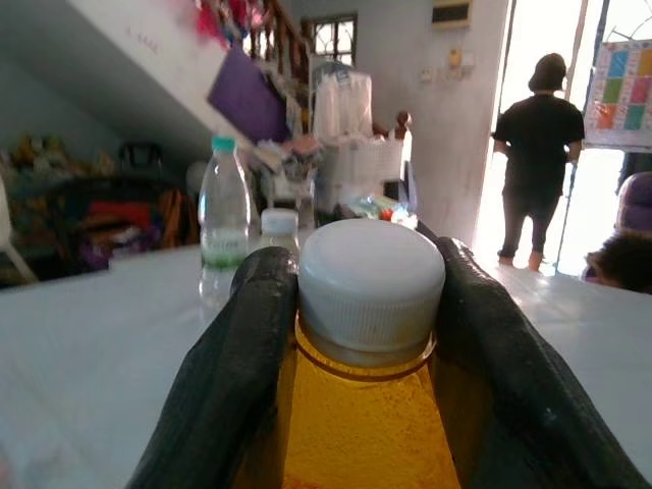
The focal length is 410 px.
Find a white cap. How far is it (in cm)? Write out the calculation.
Pixel: (370, 286)
Edges: (298, 275), (438, 309)
Span in pixels = √((438 − 298)² + (309 − 275)²) = 144 px
Physical span ≈ 2.6 cm
Depth = focal length × physical span ÷ span in pixels = 410 × 2.6 ÷ 144 = 7.4 cm
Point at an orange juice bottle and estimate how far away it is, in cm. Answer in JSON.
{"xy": [357, 429], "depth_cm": 8.1}
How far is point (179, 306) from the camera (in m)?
0.512
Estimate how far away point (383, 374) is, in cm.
7.6
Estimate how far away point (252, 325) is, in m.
0.064
